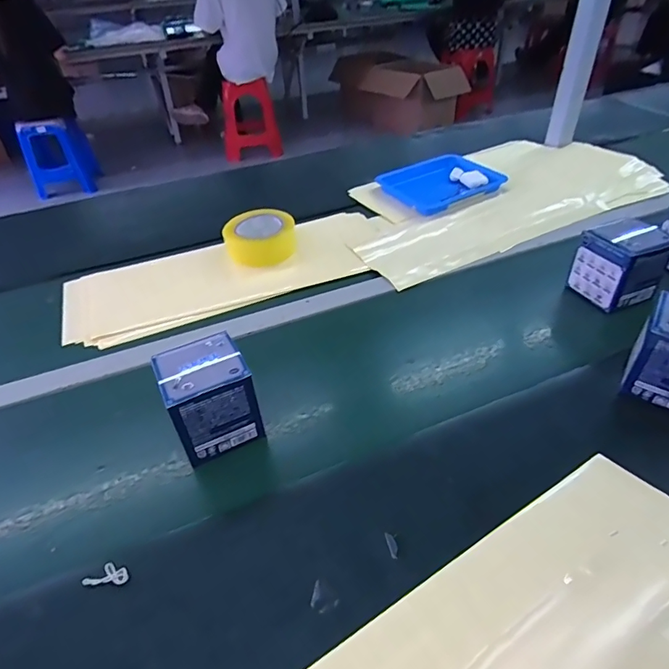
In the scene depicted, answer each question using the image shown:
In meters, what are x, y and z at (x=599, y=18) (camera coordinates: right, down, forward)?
(0.504, -0.601, 0.869)

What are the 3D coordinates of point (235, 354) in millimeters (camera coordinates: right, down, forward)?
(-98, 20, 450)

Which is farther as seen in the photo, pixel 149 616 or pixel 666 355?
pixel 666 355

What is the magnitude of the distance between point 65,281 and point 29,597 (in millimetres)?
551

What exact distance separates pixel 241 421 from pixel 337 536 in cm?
14.4

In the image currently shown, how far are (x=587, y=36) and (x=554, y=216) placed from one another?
0.413 meters

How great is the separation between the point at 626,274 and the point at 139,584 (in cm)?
64.1

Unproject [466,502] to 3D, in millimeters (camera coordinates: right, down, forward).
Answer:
(120, 153, 415)

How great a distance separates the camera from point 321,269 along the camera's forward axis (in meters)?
0.780

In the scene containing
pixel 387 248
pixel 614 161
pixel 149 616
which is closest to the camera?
pixel 149 616

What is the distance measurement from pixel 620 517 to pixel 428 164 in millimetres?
785

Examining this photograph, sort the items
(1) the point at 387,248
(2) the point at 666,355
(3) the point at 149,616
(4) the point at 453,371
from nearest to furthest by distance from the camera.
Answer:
(3) the point at 149,616
(2) the point at 666,355
(4) the point at 453,371
(1) the point at 387,248

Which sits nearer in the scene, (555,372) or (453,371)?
(453,371)

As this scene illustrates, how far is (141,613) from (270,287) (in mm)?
498

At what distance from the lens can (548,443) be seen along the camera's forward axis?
47.1cm

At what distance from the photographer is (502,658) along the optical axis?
1.075ft

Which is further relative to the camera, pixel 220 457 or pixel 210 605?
pixel 220 457

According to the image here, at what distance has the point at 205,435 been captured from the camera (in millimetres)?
448

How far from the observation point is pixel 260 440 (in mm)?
486

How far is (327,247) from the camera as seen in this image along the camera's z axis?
0.795 meters

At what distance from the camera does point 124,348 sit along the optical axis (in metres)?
0.621

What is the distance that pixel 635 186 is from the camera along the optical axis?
91.5 centimetres

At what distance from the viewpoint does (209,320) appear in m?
0.657
